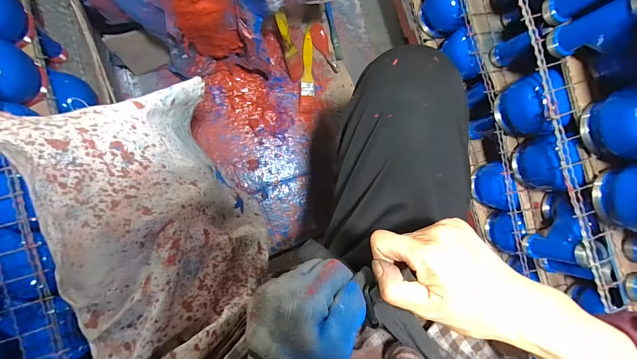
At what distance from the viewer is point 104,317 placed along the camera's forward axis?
26.7 centimetres

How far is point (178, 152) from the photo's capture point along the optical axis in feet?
1.067

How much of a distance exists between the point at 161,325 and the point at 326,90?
0.579m

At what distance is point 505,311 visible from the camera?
0.217 m

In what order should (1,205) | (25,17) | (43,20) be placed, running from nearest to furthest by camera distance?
(1,205)
(25,17)
(43,20)

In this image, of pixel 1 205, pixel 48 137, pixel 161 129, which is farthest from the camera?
pixel 1 205

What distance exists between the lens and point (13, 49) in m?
0.459

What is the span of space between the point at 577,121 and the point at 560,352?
0.370 metres

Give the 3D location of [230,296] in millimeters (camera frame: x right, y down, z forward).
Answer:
(-97, 129, 333)

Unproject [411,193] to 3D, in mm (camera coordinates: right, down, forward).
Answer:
(94, 15, 309)

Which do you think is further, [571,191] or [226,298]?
[571,191]

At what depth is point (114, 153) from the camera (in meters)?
0.260

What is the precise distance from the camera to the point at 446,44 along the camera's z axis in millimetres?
601

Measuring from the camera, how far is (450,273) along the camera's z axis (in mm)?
218

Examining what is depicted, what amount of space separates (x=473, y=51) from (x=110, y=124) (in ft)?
1.894

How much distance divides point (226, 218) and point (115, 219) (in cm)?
14.1

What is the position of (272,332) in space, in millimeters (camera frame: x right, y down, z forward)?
(-34, 113, 225)

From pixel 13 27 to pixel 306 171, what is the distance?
54.1 centimetres

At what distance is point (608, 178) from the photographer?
1.391ft

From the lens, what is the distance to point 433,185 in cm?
30.4

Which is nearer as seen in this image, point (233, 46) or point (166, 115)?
point (166, 115)

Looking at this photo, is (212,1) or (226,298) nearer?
(226,298)

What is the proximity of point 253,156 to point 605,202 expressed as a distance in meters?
0.596
